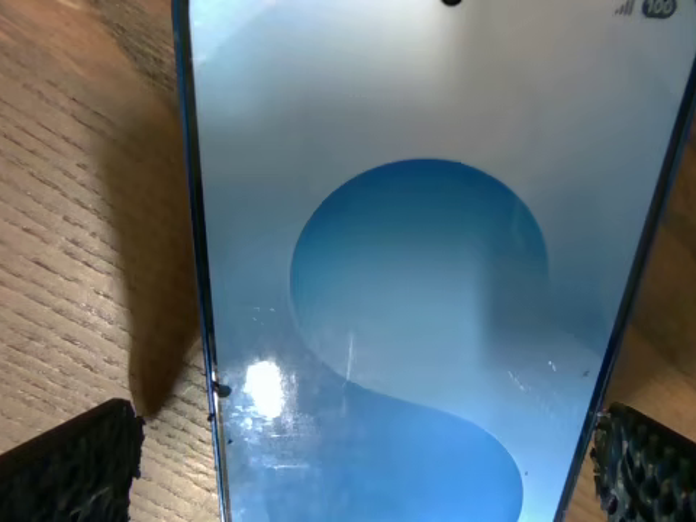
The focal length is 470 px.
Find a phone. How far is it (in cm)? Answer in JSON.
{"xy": [434, 139], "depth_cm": 7.1}
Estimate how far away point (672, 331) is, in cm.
9.7
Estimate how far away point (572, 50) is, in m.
0.07
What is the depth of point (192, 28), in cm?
6.4
